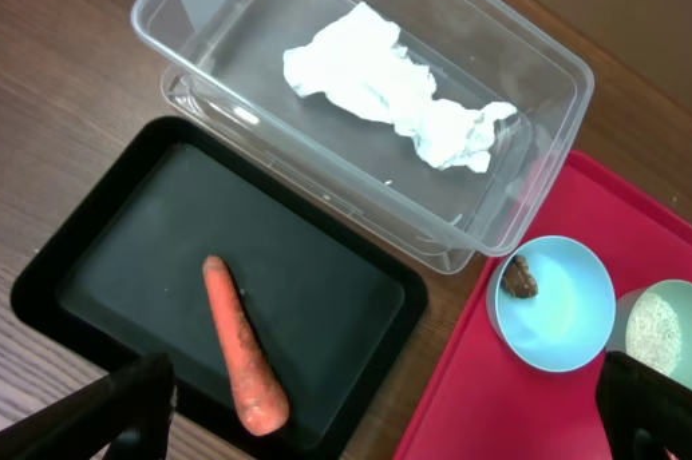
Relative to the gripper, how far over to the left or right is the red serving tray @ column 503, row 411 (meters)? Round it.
right 0.11m
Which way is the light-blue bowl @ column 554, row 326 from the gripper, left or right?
right
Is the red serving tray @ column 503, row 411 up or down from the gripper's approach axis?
down
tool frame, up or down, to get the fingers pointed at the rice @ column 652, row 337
down
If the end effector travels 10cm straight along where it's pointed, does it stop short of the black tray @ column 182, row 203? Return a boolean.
true
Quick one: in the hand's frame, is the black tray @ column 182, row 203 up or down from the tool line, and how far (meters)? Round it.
down 0.08m
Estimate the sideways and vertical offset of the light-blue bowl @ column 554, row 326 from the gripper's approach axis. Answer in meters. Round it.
right 0.16m, down 0.21m
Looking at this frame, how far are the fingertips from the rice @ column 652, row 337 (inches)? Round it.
17in
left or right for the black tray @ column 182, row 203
left
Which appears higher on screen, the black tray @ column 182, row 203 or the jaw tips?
the black tray @ column 182, row 203
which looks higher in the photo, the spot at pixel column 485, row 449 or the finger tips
the finger tips
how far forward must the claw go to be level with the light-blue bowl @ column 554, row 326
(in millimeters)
268mm
